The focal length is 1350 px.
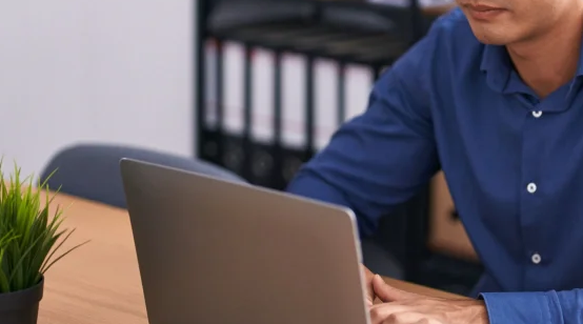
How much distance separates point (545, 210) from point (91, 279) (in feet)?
1.91

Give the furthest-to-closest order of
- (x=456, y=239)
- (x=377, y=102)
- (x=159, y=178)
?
(x=456, y=239) > (x=377, y=102) > (x=159, y=178)

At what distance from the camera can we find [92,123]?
3.72m

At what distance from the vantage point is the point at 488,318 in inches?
54.5

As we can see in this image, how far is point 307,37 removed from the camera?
3470 mm

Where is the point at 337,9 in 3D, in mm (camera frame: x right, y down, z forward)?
(128, -426, 3756)

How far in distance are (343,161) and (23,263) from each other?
63cm

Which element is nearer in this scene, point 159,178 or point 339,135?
point 159,178

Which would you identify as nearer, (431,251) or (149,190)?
(149,190)

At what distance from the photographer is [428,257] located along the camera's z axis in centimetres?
331

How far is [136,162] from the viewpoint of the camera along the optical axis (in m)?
1.35

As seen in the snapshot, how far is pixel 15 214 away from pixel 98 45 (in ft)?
7.68

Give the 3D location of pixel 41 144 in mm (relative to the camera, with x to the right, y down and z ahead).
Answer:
(-655, -47, 3591)

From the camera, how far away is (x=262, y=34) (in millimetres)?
3522

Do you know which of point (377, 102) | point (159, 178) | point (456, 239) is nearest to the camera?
point (159, 178)

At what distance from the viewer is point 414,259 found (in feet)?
10.8

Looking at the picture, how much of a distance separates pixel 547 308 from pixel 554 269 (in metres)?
0.37

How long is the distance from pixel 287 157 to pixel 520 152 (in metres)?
1.68

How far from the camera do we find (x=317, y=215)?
120 cm

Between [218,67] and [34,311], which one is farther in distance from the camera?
[218,67]

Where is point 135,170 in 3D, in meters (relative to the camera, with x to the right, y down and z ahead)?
(-0.16, 0.01, 1.36)

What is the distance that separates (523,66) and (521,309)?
46 centimetres

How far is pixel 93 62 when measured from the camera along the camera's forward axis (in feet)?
12.1
